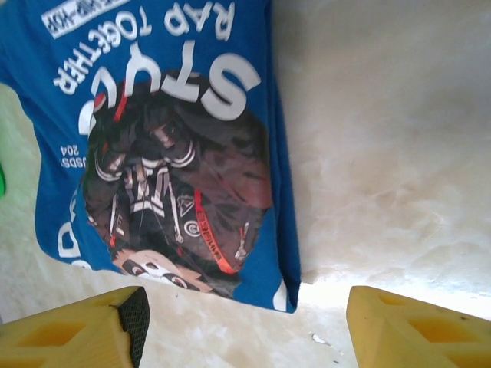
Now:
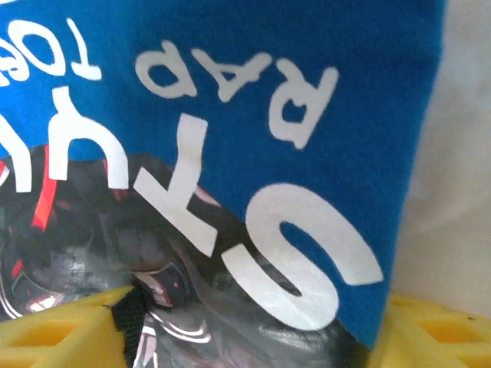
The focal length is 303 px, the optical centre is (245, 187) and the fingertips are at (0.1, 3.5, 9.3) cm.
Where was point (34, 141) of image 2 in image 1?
[119, 78]
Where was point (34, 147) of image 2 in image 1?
[118, 82]
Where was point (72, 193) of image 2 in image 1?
[133, 100]
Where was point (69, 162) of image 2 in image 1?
[134, 85]
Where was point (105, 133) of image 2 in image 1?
[152, 62]
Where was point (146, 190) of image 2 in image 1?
[167, 85]
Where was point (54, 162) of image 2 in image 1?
[127, 87]
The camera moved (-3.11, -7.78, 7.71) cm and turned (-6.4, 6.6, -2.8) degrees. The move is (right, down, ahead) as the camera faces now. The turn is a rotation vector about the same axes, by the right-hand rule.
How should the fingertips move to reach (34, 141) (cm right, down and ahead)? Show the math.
Match in image 1: (119, 78)
Lens distortion: small
Corrected for the turn = (119, 78) rotated by (6.4, -6.6, 2.8) degrees = (75, 22)
Shift in y = 22 - 141 = -119 px
Pixels from centre = 22 - 187 = -165 px
Depth = (focal length * move down - pixels from centre * move ahead) / shift = (303 * (-7.78) - (-165) * 7.71) / (-119) = (-2357.34 - (-1272.15)) / (-119) = -1085.19 / (-119) = 9.1 cm
Right of the camera = (x - centre x) * depth / focal length = (34 - 245) * 9.1 / 303 = -6.3 cm
Down from the camera = (y - centre y) * depth / focal length = (141 - 187) * 9.1 / 303 = -1.4 cm
From the fingertips = (right, down, depth) - fingertips = (-6.3, -1.4, 9.1) - (0.1, 3.5, 9.3) = (-6.4, -4.9, -0.2) cm
Would closing now pinch that exact spot? no
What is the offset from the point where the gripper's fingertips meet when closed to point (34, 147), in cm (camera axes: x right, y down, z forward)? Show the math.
Match in image 1: (118, 82)
Lens distortion: small
Corrected for the turn = (118, 82) rotated by (6.4, -6.6, 2.8) degrees = (74, 27)
Shift in y = 27 - 147 = -120 px
Pixels from centre = 27 - 187 = -160 px
Depth = (focal length * move down - pixels from centre * move ahead) / shift = (303 * (-7.78) - (-160) * 7.71) / (-120) = (-2357.34 - (-1233.6)) / (-120) = -1123.74 / (-120) = 9.4 cm
Right of the camera: about -6.7 cm
Down from the camera: about -1.3 cm
From the fingertips = (right, down, depth) - fingertips = (-6.7, -1.3, 9.4) - (0.1, 3.5, 9.3) = (-6.8, -4.8, 0.1) cm
Would closing now pinch that exact spot? no
